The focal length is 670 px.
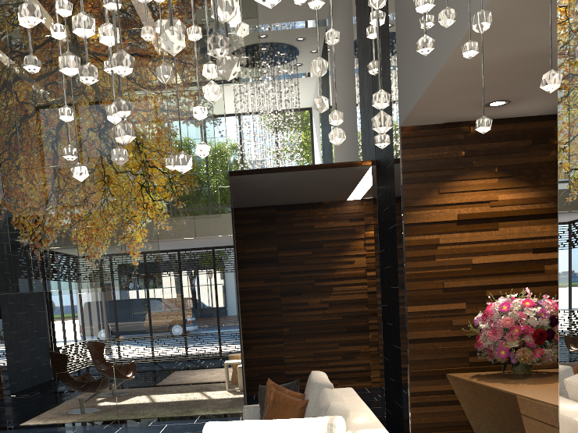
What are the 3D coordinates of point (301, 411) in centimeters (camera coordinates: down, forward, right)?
(134, 456, 10)

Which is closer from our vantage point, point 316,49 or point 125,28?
point 125,28

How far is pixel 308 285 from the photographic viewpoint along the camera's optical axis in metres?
10.2

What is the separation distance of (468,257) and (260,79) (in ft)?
9.67

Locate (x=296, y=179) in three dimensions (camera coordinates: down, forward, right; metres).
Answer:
(-0.40, 8.23, 0.08)

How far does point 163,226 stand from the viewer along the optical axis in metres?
7.29

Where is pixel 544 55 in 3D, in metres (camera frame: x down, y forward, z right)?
(-0.92, 4.53, 1.53)

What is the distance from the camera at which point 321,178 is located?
8.25m

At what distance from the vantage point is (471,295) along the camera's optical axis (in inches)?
231

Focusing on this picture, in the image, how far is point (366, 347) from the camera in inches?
396

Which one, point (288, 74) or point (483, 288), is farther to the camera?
point (288, 74)

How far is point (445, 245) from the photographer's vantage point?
5.93 meters

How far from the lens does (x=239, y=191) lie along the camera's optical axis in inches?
345

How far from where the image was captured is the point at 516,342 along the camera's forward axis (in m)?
4.84

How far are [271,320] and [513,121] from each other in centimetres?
510

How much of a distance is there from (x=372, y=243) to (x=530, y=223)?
4367mm

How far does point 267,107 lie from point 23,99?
2.40 metres

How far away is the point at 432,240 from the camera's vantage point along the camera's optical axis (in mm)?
5908

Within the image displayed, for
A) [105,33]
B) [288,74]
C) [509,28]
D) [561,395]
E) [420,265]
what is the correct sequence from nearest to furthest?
[105,33]
[561,395]
[509,28]
[420,265]
[288,74]

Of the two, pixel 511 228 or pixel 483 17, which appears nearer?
pixel 483 17

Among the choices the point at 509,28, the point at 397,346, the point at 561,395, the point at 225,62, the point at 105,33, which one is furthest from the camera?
the point at 397,346

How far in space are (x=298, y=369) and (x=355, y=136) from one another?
4.04 meters

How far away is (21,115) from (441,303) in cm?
416
